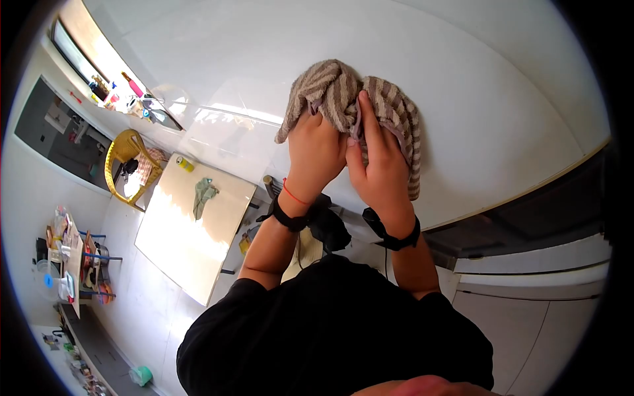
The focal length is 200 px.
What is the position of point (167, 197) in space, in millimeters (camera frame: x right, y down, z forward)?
(-984, 12, 1153)

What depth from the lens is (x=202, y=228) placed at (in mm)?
1079

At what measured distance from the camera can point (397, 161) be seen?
23.7 cm

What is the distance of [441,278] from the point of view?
134.2 centimetres

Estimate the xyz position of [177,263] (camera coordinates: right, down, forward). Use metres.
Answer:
(-0.848, 0.437, 1.041)

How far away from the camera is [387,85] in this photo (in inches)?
7.98

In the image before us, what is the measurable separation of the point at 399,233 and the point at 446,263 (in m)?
1.575

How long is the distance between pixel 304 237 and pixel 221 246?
48.0 centimetres

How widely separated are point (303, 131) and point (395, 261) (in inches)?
11.64

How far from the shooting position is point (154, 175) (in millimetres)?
1379

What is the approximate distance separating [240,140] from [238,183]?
0.872ft

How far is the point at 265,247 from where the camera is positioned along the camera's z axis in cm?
35.6

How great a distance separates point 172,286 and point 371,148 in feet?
6.713

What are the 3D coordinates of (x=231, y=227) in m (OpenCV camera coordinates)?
(-0.446, 0.184, 1.084)

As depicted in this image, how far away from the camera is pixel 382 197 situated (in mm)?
253

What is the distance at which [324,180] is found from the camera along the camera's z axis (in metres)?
0.288

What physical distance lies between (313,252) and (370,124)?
3.103ft

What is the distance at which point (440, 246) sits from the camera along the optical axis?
1.299 meters
